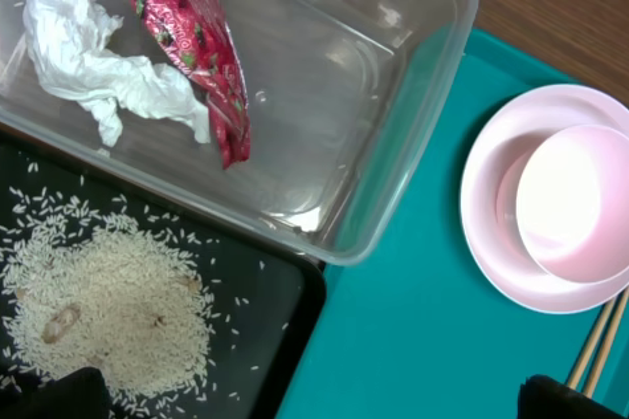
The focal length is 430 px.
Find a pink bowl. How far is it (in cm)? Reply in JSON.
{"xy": [585, 190], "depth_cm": 36.2}
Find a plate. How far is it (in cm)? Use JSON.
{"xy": [559, 106], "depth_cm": 35.1}
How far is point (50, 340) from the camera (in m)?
0.310
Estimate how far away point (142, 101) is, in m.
0.290
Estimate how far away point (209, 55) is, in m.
0.285
